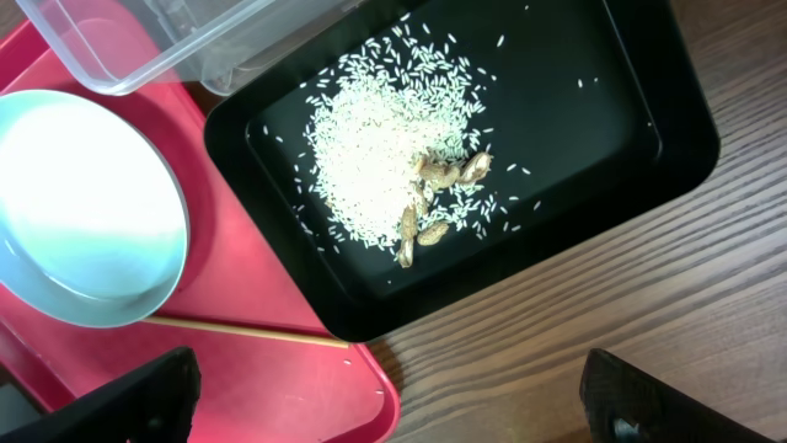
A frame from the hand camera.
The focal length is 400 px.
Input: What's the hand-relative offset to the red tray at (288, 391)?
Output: Left: 0.091 m, down: 0.214 m and forward: 0.186 m
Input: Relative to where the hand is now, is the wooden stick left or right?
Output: Left
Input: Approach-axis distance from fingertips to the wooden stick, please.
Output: 0.193 m
